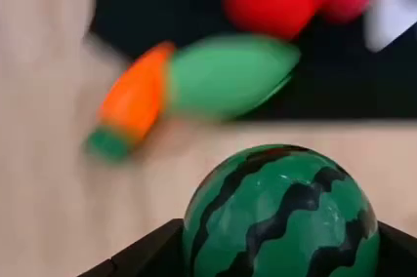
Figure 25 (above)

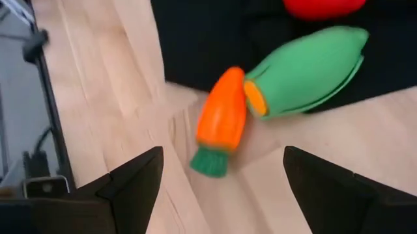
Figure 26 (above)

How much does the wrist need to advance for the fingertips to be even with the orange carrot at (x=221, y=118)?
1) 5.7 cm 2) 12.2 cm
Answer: 1
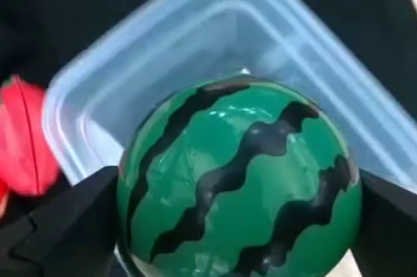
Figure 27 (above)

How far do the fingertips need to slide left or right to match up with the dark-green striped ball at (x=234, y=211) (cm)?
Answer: 0.4 cm left
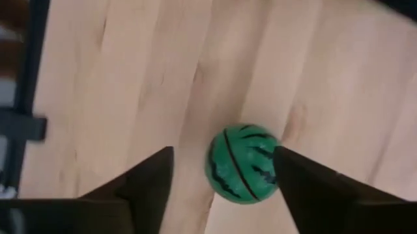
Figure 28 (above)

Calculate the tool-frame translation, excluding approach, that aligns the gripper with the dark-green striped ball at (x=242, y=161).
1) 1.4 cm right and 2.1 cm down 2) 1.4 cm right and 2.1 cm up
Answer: 1
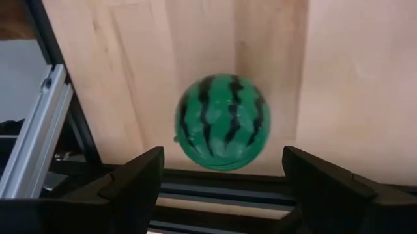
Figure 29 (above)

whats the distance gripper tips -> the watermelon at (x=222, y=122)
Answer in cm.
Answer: 1.7 cm
